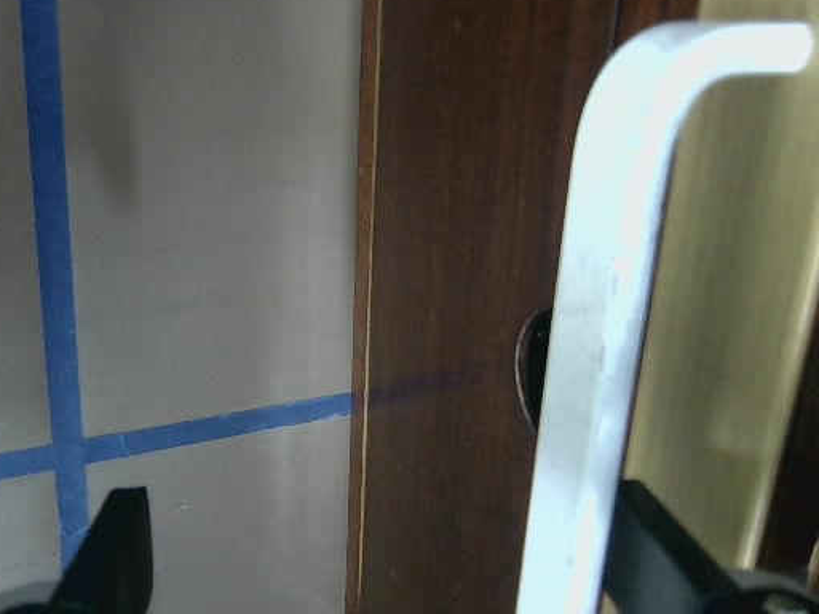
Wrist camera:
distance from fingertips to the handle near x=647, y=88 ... 102mm
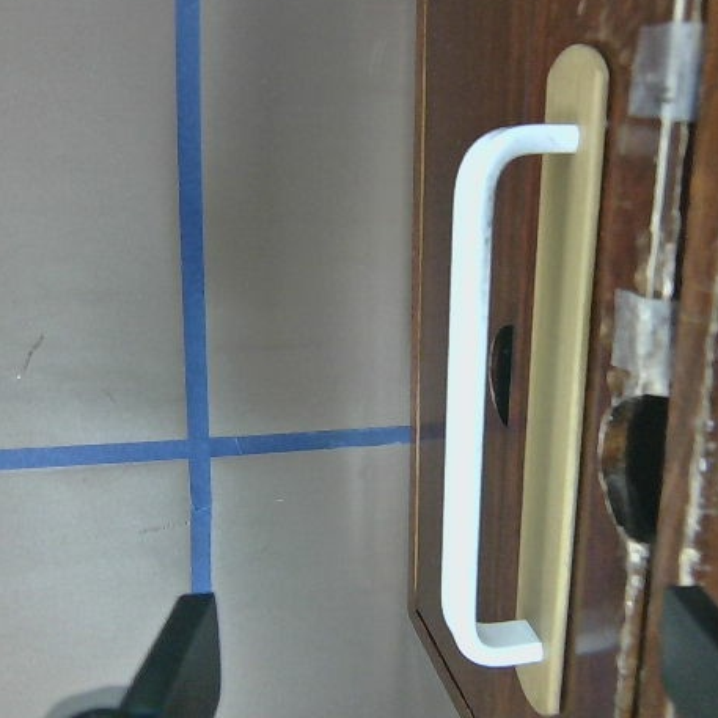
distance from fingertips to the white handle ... 83mm
